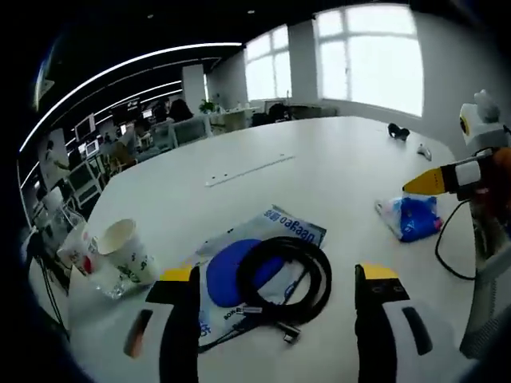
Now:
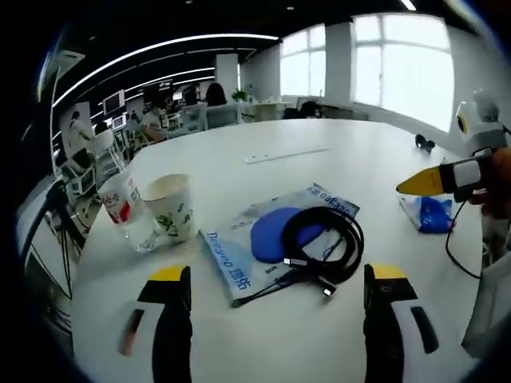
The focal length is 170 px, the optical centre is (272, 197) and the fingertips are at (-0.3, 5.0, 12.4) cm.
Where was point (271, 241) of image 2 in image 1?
[227, 282]
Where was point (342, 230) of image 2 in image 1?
[305, 262]
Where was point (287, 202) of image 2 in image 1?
[244, 233]
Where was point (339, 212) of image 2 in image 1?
[301, 240]
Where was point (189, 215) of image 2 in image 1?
[145, 262]
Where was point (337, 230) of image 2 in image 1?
[300, 261]
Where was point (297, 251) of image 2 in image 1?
[252, 296]
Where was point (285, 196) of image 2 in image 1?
[241, 226]
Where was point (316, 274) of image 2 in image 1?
[274, 320]
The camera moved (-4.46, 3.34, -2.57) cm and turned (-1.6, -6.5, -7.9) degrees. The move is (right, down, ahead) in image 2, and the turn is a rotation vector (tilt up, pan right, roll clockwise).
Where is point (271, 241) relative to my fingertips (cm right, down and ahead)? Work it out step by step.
In image 1: (227, 282)
Lens distortion: too large to triangulate
Estimated depth ≈ 20.7 cm
Right of the camera ≈ -0.2 cm
Down from the camera ≈ 5.5 cm
Offset = (right, down, depth) - fingertips = (-0.2, 5.5, 20.7) - (-0.3, 5.0, 12.4) = (0.1, 0.5, 8.3) cm
Between the fingers? no
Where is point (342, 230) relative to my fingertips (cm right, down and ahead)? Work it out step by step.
In image 1: (305, 262)
Lens distortion: small
Without the rotation = (305, 262) rotated by (1.6, 6.5, 7.9) degrees = (316, 264)
Disparity in y = 264 - 230 = 34 px
Pixels from centre = 264 - 197 = 67 px
Depth = (focal length · move down - pixels from centre · move ahead) / disparity = (170 · 3.34 - 67 · (-2.57)) / 34 = (567.8 - (-172.19)) / 34 = 739.99 / 34 = 21.8 cm
Right of the camera ≈ 9.7 cm
Down from the camera ≈ 4.7 cm
Offset = (right, down, depth) - fingertips = (9.7, 4.7, 21.8) - (-0.3, 5.0, 12.4) = (10.0, -0.3, 9.4) cm
Between the fingers? no
